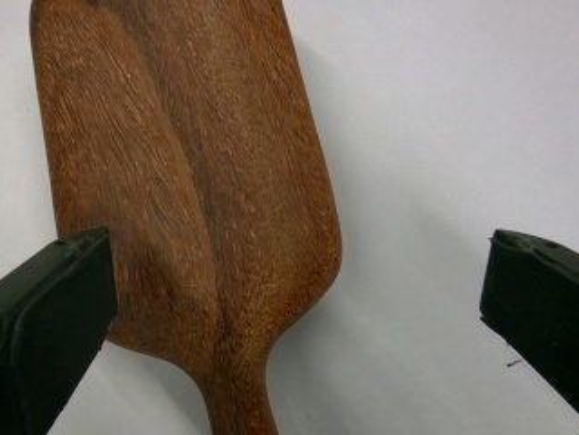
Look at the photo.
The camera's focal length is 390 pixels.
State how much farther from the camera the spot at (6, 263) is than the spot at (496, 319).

4.7 cm

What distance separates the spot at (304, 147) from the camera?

11.7 cm

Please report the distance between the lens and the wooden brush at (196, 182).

10.6 cm

